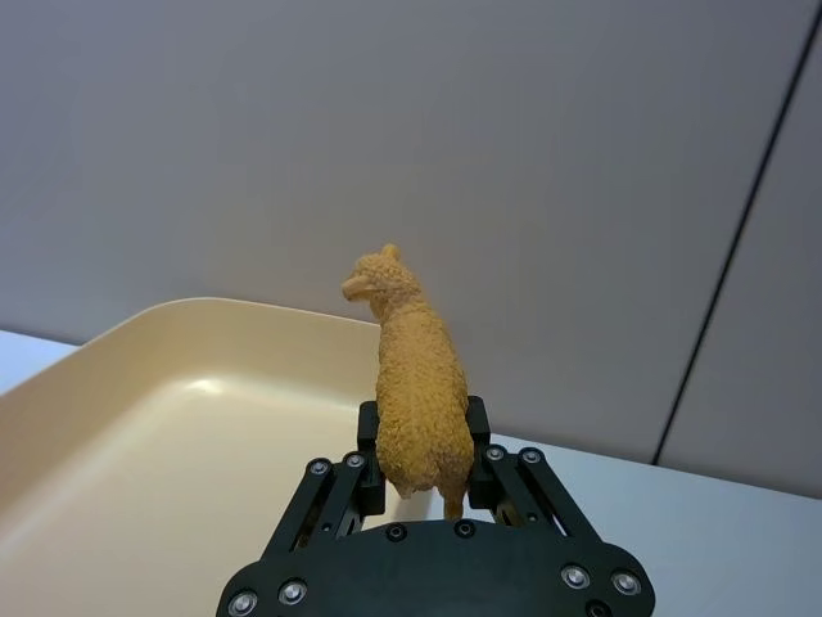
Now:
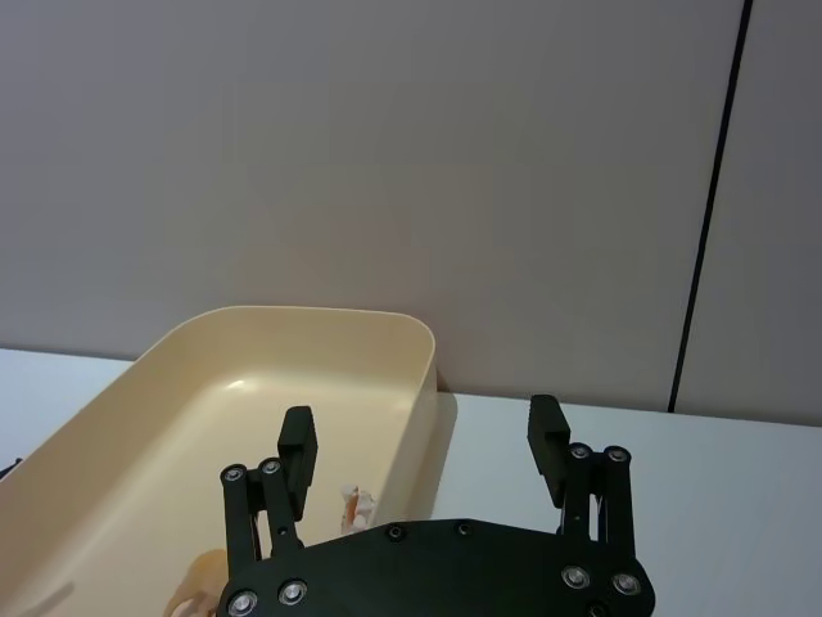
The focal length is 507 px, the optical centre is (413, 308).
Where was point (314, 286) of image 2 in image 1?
[309, 288]
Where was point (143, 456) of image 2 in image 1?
[81, 449]
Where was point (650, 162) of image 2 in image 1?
[675, 214]
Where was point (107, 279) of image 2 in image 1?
[67, 247]
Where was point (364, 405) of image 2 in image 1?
[340, 423]
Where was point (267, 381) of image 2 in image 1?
[234, 384]
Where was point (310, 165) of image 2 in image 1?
[337, 160]
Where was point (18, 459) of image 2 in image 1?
out of view
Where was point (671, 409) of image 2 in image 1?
[655, 462]
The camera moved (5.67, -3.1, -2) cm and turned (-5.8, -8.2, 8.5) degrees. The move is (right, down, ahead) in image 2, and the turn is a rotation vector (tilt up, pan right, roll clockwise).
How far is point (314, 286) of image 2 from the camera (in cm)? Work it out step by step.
Same point in image 1: (309, 288)
Lens distortion: small
With the camera's turn undone = (309, 288) rotated by (5.8, 8.2, -8.5) degrees = (377, 247)
Shift in x = 377 - 314 = 63 px
Pixels from centre = 377 - 413 = -36 px
Depth = (focal length * move right - pixels from centre * move ahead) / shift = (507 * 5.67 - (-36) * (-2)) / 63 = (2874.69 - 72) / 63 = 2802.69 / 63 = 44.5 cm
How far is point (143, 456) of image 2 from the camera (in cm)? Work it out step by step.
Same point in image 1: (81, 449)
Lens distortion: small
With the camera's turn undone = (81, 449) rotated by (5.8, 8.2, -8.5) degrees = (201, 424)
Shift in x = 201 - 143 = 58 px
Pixels from centre = 201 - 413 = -212 px
Depth = (focal length * move right - pixels from centre * move ahead) / shift = (507 * 5.67 - (-212) * (-2)) / 58 = (2874.69 - 424) / 58 = 2450.69 / 58 = 42.3 cm
